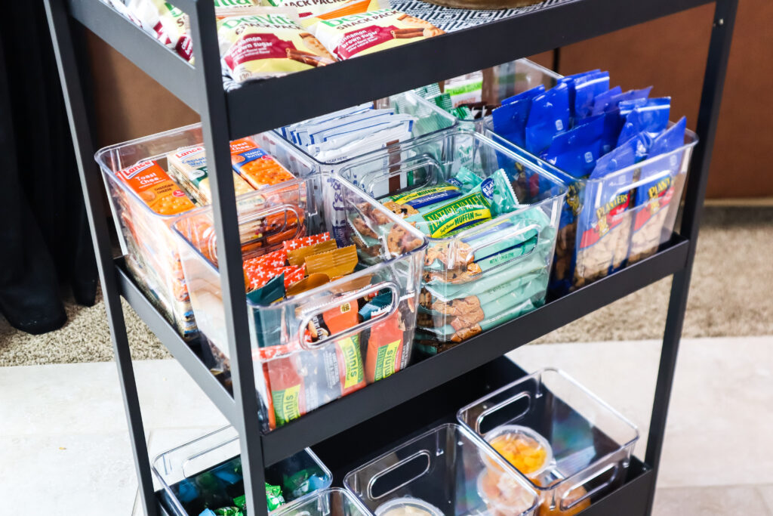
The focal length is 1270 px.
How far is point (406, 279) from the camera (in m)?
1.07
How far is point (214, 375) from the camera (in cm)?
104.4
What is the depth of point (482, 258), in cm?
112.1
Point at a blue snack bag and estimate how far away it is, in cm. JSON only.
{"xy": [658, 193], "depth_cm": 123.6}
